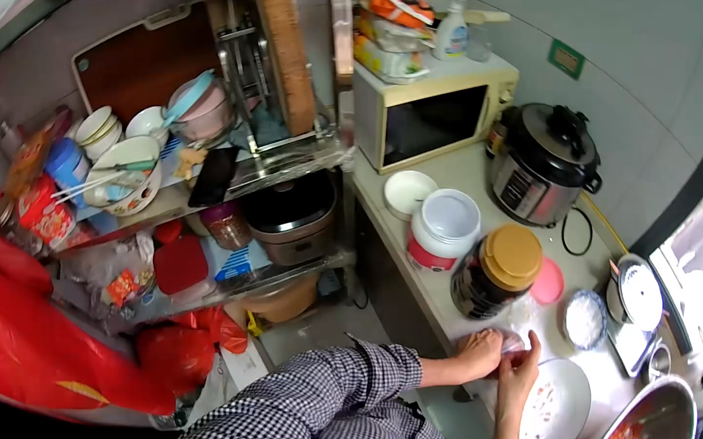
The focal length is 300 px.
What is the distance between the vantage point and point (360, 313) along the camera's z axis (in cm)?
135.9

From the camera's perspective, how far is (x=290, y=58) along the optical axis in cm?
35.9

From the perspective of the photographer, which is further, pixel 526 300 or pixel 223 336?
pixel 223 336

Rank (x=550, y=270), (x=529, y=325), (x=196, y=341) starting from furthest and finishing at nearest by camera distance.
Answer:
(x=196, y=341)
(x=550, y=270)
(x=529, y=325)

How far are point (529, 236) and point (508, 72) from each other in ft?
1.541

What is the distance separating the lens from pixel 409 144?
985 mm

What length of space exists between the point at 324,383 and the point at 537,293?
1.828 ft

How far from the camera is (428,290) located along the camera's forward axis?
2.055 feet

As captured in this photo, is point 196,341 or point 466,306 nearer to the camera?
point 466,306

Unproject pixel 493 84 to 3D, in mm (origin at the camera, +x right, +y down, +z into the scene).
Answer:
(379, -337, 657)

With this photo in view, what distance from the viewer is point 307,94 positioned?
424 mm

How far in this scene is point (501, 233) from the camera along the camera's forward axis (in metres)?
0.473

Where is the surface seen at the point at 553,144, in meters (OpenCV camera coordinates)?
(0.469, -0.153, 0.558)

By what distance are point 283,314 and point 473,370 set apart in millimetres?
961

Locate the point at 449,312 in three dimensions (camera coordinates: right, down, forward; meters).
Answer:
(0.209, 0.200, 0.591)

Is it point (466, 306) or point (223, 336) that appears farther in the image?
point (223, 336)

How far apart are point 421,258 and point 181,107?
0.569m

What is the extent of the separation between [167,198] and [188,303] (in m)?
0.433

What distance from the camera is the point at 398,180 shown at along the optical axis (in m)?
0.720

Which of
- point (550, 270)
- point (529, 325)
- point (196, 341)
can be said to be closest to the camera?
point (529, 325)

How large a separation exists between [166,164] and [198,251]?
359mm

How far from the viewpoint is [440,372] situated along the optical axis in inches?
13.81

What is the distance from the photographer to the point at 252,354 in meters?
1.084
